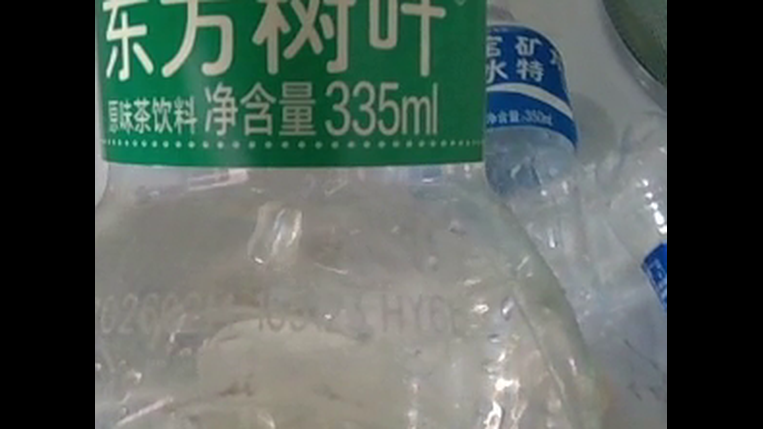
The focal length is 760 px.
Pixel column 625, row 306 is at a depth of 32 cm.
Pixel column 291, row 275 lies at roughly 7 cm from the camera.
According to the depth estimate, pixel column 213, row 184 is 8 cm from the camera.
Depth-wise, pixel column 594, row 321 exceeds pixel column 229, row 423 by 25 cm.
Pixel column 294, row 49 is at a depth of 7 cm.
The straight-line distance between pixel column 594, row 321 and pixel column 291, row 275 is 26 cm.
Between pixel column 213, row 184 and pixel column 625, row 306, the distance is 27 cm.
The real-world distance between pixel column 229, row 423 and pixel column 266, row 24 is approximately 4 cm.
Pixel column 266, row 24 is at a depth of 7 cm.
